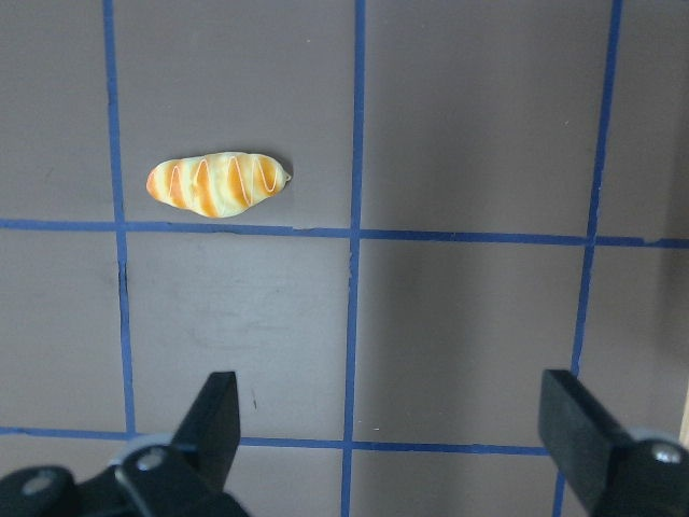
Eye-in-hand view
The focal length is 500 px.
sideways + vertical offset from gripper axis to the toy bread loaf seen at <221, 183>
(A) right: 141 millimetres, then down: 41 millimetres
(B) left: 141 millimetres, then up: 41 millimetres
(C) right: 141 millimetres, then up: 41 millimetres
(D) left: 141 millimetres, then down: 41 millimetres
B
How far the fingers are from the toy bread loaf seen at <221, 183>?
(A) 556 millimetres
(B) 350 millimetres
B
